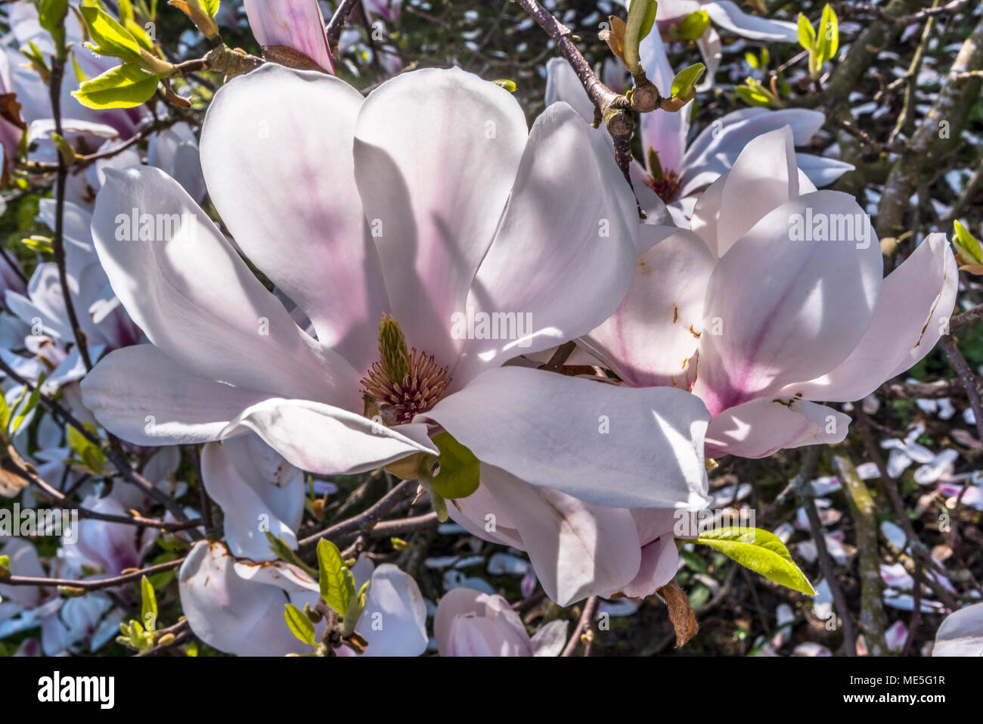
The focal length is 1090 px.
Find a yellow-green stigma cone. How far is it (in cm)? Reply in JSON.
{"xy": [403, 375], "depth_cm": 32.9}
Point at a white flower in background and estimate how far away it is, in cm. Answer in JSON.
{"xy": [773, 305], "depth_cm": 29.1}
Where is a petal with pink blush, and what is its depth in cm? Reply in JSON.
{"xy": [299, 197], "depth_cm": 30.7}
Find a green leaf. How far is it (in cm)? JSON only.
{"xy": [759, 555], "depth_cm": 31.1}
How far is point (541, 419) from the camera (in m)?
0.279
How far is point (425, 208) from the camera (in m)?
0.311
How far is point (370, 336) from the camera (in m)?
0.338
